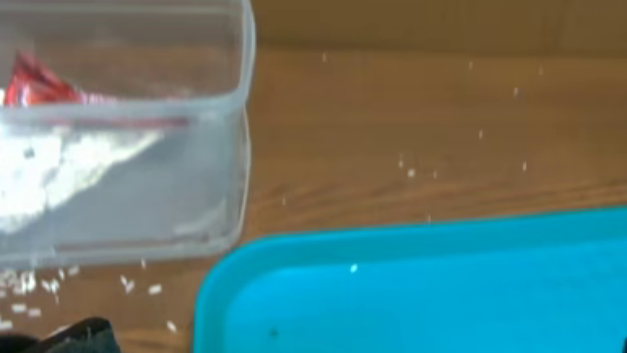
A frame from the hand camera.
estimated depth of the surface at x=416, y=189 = 15.1 in
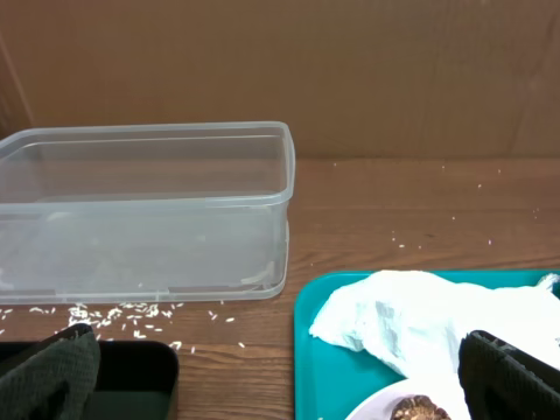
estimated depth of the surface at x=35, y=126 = 24.6 in
